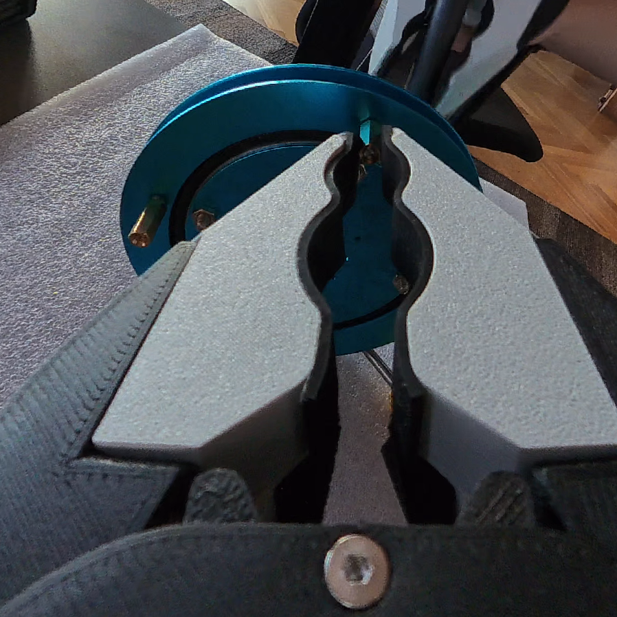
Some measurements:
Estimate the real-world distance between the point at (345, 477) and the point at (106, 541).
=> about 15.5 cm
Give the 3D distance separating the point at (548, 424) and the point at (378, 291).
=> about 12.2 cm
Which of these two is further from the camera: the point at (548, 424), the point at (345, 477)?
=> the point at (345, 477)
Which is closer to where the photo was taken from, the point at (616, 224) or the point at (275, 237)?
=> the point at (275, 237)
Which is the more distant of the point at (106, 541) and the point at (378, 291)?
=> the point at (378, 291)
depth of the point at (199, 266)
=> about 9.4 cm
